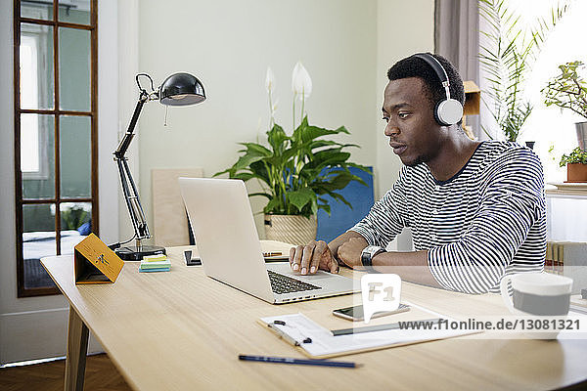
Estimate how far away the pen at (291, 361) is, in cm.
77.3
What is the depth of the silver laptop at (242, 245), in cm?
121.1
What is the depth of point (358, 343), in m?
0.871
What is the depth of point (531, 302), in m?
0.858
